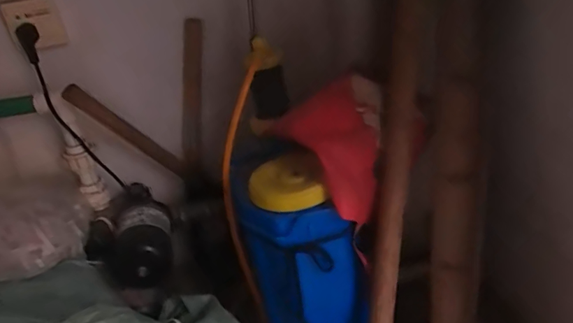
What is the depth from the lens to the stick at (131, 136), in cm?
92.0
